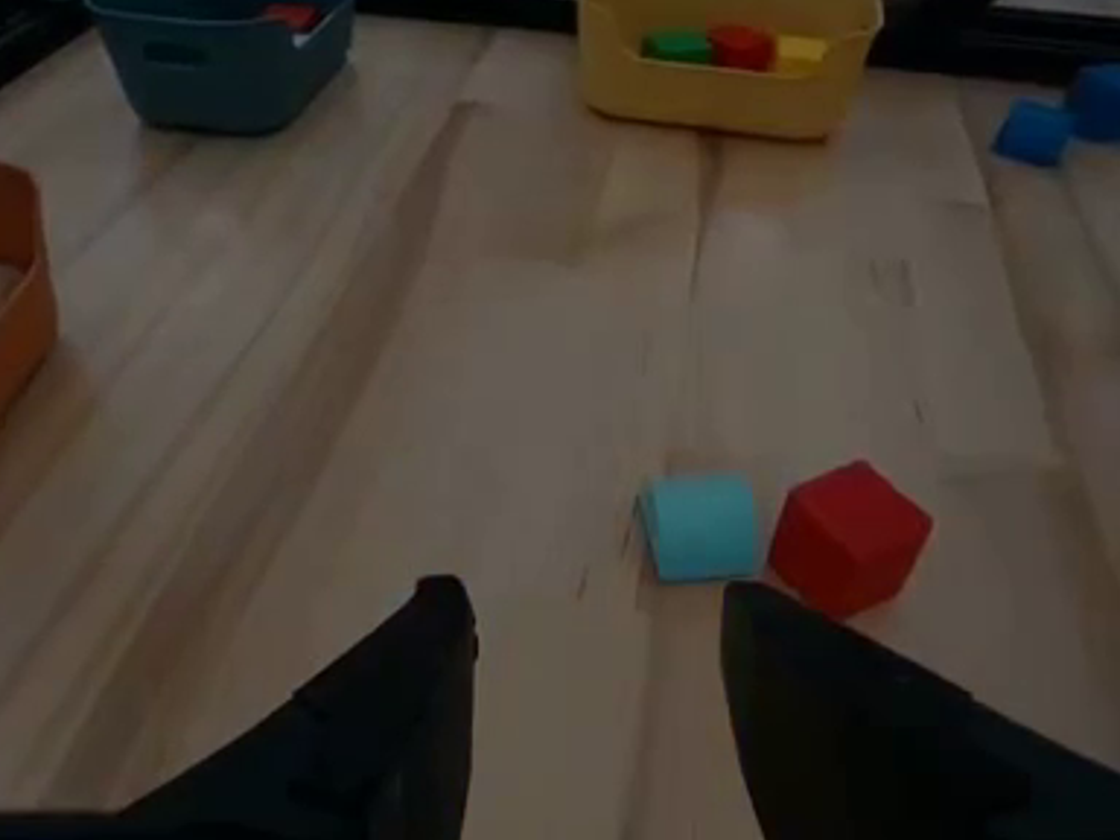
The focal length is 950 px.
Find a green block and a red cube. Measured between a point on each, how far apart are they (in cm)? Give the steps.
Green block: at (683, 48), depth ≈ 50.0 cm
Red cube: at (853, 526), depth ≈ 25.3 cm
Difference in the image plane ≈ 23.9 cm
Depth difference = 50.0 - 25.3 = 24.7 cm
Distance = √(difference in the image plane² + depth difference²) = √(23.9² + 24.7²) = 34.4 cm
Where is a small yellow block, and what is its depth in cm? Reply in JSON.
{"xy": [800, 51], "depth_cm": 50.1}
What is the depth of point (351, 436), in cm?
31.9
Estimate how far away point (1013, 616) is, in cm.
27.1
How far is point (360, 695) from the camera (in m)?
0.075
